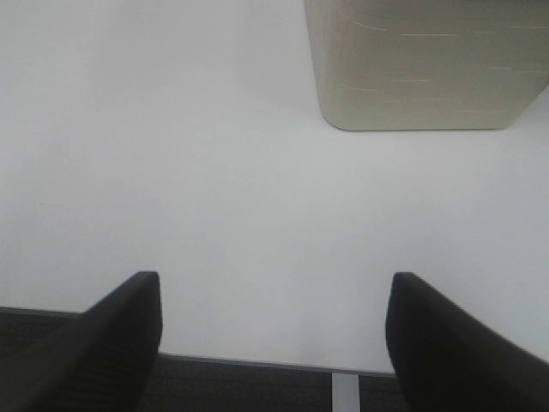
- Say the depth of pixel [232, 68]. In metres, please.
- 0.481 metres
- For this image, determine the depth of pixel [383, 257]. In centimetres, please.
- 37.3 centimetres
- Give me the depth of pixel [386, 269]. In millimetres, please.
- 368 millimetres
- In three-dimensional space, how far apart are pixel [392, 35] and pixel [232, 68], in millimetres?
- 206 millimetres
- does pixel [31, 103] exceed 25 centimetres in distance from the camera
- yes
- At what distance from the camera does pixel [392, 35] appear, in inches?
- 13.0 inches
